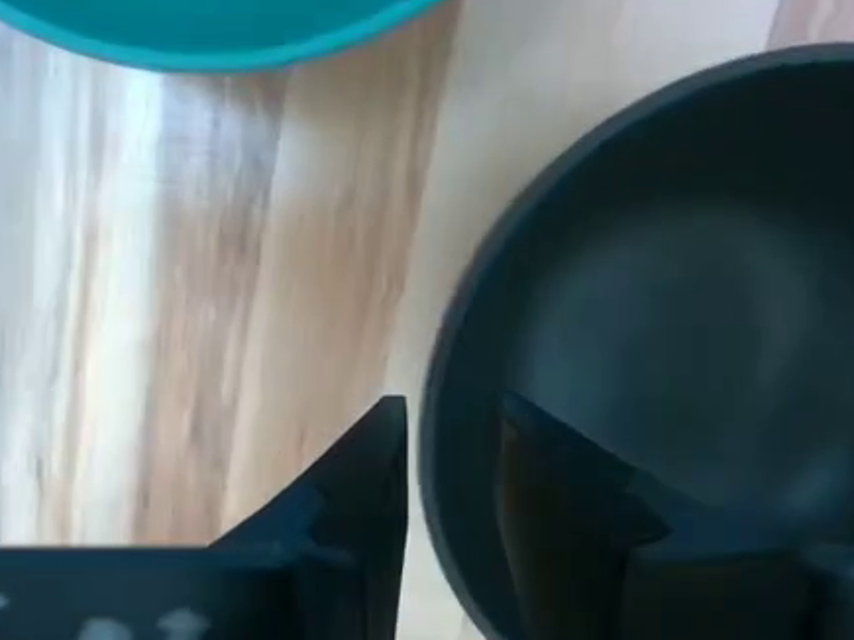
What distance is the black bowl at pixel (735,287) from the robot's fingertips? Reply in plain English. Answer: 11.0 cm, roughly.
